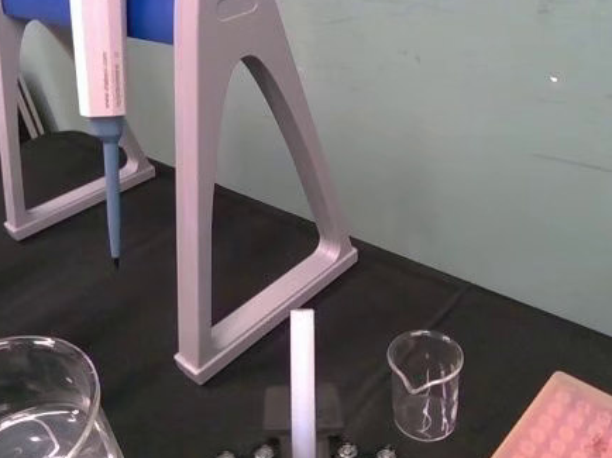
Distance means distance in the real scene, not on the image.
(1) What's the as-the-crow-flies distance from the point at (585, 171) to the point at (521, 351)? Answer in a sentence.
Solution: I get 31.3 cm.
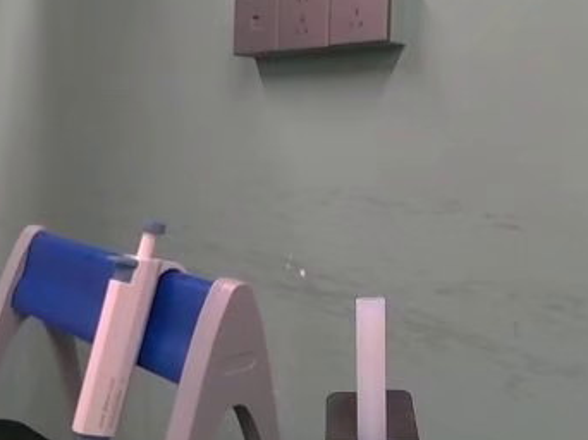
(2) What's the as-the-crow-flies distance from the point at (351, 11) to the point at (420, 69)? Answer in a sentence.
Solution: I get 10.7 cm.
